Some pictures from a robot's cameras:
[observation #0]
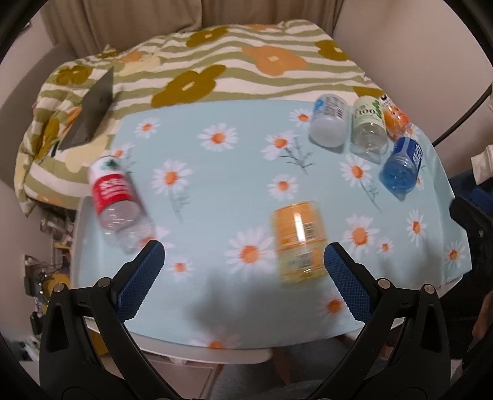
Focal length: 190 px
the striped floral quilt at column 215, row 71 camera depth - 62.1 cm
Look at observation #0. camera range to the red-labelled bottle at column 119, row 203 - 19.2 cm
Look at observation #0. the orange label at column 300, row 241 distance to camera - 18.3 cm
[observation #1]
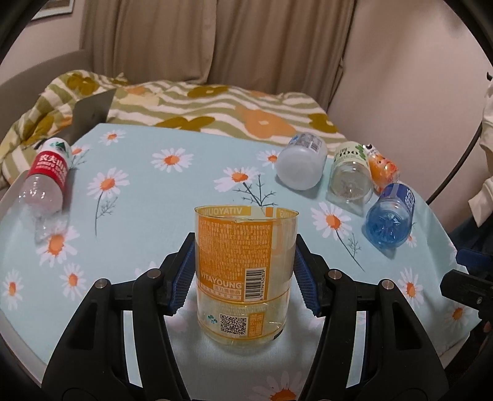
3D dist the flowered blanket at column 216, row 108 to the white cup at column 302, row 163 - 68.4 cm
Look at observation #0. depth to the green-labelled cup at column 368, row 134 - 24.2 cm
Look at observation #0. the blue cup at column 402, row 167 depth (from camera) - 20.9 cm
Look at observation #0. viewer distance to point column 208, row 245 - 22.5 cm
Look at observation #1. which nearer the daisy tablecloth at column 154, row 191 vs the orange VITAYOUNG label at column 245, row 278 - The orange VITAYOUNG label
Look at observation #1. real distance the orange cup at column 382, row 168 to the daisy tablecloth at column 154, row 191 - 34.6 cm
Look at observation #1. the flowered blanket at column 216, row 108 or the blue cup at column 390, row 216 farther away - The flowered blanket
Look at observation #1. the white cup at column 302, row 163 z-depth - 21.8 cm
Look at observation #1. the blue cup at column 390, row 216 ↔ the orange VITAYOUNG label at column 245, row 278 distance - 19.5 cm
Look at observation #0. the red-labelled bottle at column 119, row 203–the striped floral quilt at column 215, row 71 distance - 63.5 cm
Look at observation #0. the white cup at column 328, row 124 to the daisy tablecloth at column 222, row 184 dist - 17.3 cm
